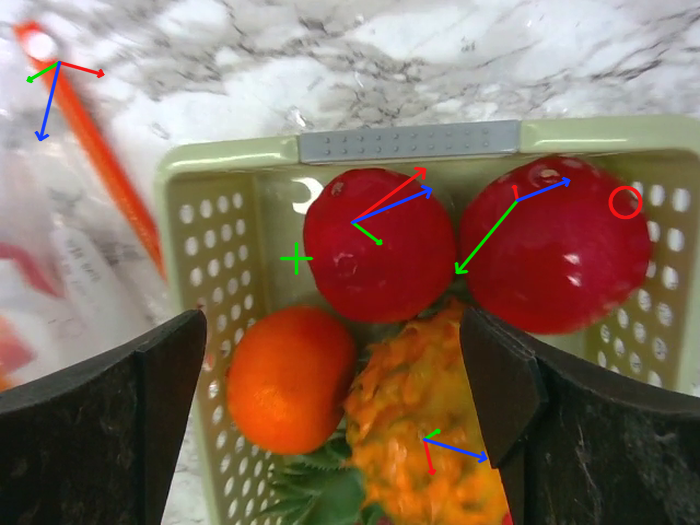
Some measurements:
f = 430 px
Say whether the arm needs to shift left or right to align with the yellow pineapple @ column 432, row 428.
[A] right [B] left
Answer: A
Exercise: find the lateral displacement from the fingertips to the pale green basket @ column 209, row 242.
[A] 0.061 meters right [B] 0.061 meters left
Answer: B
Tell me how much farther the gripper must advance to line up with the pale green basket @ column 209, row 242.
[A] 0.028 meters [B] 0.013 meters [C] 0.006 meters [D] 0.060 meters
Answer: D
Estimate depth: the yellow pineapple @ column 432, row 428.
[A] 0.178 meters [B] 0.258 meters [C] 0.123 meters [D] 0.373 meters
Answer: A
